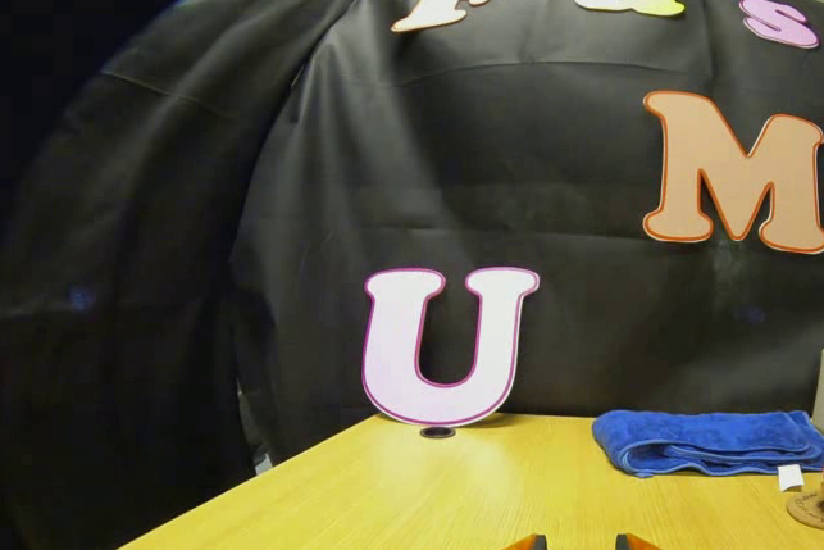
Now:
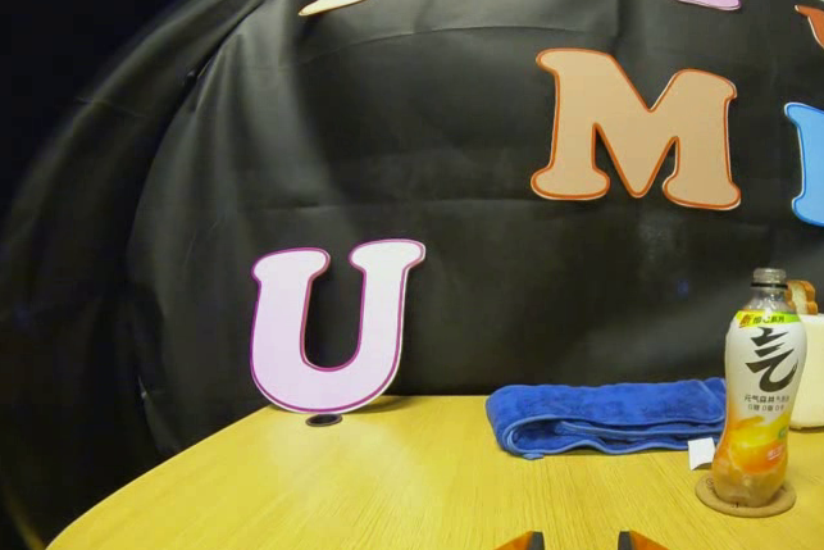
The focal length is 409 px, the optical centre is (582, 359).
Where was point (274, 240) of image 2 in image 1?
[386, 258]
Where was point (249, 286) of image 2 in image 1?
[362, 301]
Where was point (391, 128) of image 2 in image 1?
[505, 161]
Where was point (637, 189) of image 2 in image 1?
[737, 233]
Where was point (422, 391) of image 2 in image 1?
[535, 411]
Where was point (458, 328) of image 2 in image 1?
[567, 354]
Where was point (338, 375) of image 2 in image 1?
[453, 391]
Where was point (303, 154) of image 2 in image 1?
[413, 176]
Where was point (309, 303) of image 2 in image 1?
[424, 322]
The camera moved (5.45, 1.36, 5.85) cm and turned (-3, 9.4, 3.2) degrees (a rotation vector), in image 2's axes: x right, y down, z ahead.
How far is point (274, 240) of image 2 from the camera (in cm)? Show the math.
Match in image 1: (386, 258)
Lens distortion: too large to triangulate
Depth by eye ~ 51.5 cm
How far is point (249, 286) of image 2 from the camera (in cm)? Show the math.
Match in image 1: (362, 301)
Lens distortion: too large to triangulate
Depth by eye ~ 51.3 cm
